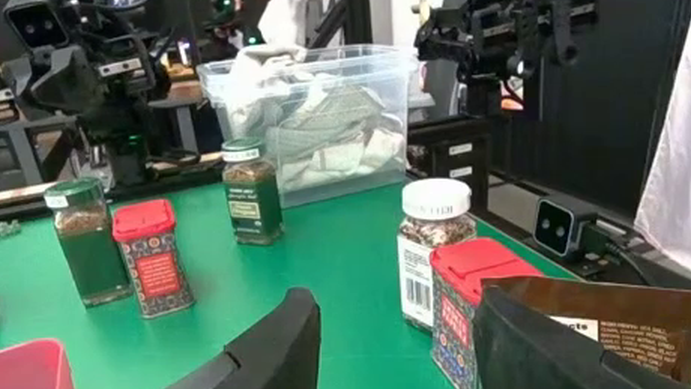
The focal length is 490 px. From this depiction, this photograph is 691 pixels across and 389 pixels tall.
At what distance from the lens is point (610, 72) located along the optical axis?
1.94m

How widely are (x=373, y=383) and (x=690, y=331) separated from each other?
22.3 cm

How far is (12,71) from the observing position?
1.588 feet

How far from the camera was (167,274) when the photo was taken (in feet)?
1.49

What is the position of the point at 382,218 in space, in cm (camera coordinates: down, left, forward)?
(3.0, -4.6, 60.5)

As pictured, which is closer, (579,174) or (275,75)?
(275,75)

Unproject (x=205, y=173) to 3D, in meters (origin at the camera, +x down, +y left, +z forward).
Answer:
(-0.033, 0.228, 0.796)

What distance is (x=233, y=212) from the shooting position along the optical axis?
555mm

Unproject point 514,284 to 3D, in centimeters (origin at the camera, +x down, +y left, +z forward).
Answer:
(3.6, -6.7, 19.1)

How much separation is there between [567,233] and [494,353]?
41.5cm

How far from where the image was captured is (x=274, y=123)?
0.59m

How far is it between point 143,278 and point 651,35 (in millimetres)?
1929

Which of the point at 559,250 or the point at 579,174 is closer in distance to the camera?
the point at 559,250

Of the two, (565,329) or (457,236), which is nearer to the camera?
(565,329)

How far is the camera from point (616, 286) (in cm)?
17.3

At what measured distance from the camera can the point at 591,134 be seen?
207.9cm

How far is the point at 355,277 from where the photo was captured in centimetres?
48.3

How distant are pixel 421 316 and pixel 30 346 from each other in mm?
261

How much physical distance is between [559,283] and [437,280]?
0.412 feet

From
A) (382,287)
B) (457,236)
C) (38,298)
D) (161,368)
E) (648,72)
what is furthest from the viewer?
(648,72)

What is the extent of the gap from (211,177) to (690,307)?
71.9 centimetres

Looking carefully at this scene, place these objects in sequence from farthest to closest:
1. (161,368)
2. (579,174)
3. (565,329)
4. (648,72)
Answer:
(579,174)
(648,72)
(161,368)
(565,329)

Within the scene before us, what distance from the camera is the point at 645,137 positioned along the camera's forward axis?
1849 millimetres
